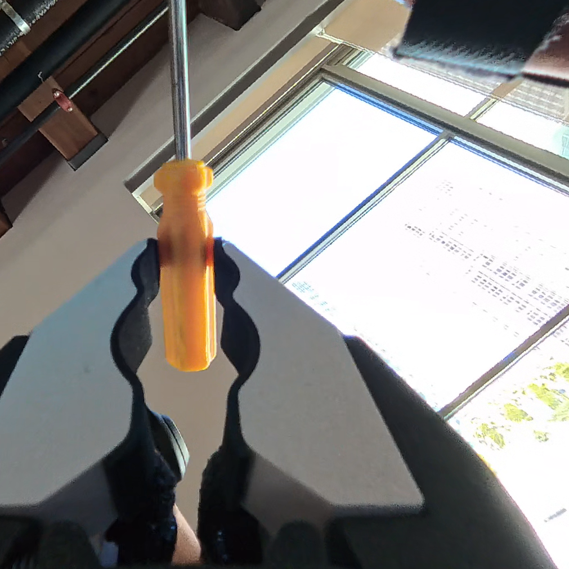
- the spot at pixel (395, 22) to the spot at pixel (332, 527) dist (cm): 243.1
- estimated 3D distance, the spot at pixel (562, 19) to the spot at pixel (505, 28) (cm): 0.7
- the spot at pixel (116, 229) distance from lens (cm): 194.6
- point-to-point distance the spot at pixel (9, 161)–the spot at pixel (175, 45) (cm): 270.7
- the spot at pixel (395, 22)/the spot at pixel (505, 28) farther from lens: spot at pixel (395, 22)
